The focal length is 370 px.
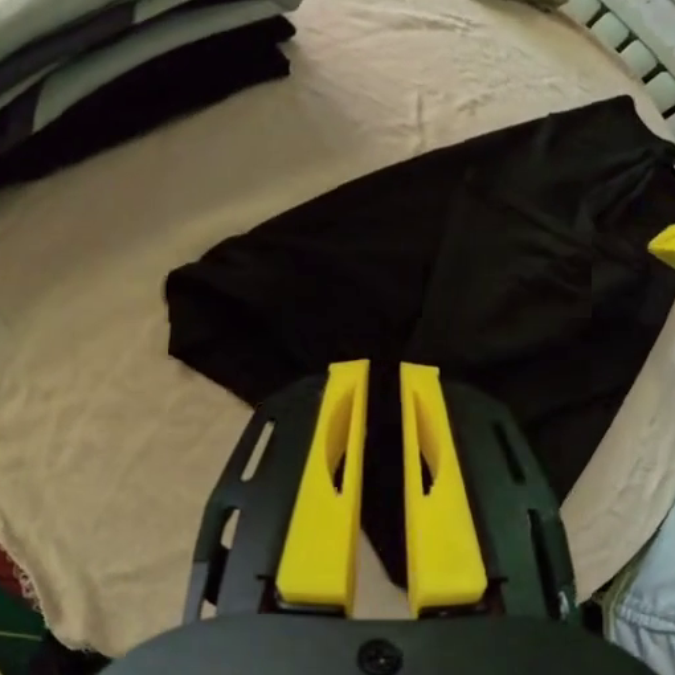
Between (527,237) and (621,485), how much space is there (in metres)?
0.24

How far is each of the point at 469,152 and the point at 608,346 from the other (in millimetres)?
217

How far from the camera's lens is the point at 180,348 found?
7.88 inches

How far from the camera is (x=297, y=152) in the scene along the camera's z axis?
0.26 metres

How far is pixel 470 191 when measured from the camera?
28.6cm

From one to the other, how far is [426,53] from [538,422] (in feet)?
1.30

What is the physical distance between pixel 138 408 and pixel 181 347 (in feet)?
0.14

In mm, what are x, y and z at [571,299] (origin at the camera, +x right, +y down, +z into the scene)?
(198, -36, 279)

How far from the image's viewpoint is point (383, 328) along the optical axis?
230 mm

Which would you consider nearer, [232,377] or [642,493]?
[232,377]

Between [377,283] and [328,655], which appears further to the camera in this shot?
[377,283]

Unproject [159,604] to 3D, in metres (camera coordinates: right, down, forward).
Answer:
(-0.105, 0.144, 0.163)

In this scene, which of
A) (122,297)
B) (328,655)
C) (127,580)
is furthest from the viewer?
(122,297)

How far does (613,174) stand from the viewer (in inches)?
14.62

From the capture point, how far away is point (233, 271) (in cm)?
20.5

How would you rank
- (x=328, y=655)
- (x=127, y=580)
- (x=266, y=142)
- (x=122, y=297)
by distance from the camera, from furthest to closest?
(x=266, y=142)
(x=122, y=297)
(x=127, y=580)
(x=328, y=655)

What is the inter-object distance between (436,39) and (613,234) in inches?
12.15

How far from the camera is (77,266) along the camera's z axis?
0.20 m

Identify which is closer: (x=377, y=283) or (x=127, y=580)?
(x=127, y=580)

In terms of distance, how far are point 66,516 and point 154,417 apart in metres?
0.08

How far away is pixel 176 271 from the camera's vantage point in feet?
0.66

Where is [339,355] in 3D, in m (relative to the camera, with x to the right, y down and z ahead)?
(0.001, 0.010, 0.221)

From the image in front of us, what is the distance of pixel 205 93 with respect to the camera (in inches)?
9.67
